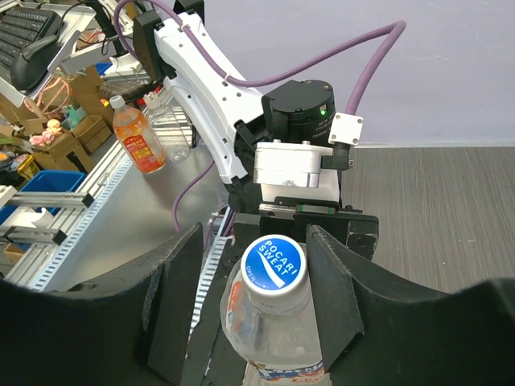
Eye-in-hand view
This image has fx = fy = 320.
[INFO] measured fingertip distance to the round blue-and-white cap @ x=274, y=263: 0.8 inches
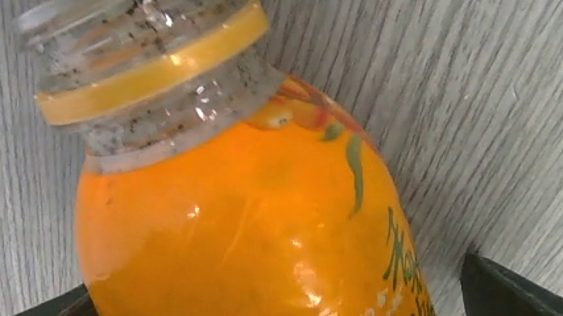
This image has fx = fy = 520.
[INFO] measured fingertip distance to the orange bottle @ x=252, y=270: 2.8 inches
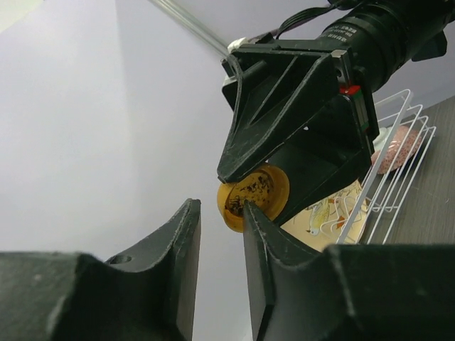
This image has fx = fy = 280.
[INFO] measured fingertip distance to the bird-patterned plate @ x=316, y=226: 17.5 inches
